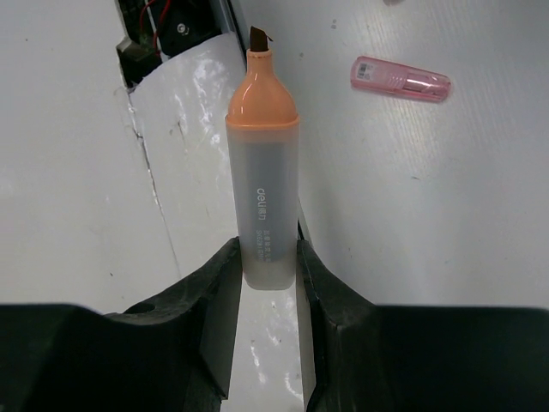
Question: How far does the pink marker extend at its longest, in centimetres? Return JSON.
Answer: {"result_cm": 8.6}

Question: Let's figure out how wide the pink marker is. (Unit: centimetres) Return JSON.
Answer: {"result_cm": 2.5}

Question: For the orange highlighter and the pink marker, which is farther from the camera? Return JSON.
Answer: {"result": "pink marker"}

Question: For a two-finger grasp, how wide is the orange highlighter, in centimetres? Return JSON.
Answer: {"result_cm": 2.3}

